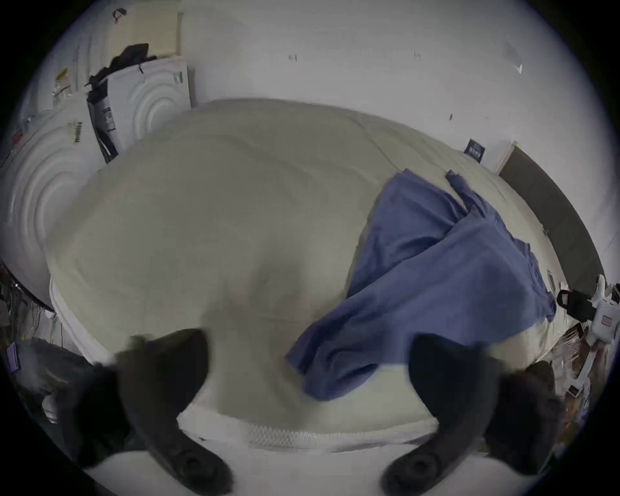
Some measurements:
Query: Check which of the surface at (251, 314) and the surface at (309, 235) is farther from the camera.
Result: the surface at (309, 235)
Query: depth of the surface at (329, 174)
Answer in cm. Round it. Spell it out.
Result: thirty centimetres
Query: How much distance separates the camera from the surface at (355, 306)? Answer in cm. Round it. Spell it out.
Result: fifteen centimetres
Query: Estimate the camera's range to the surface at (217, 394). Answer in cm. Round it. Spell it out.
Result: eleven centimetres
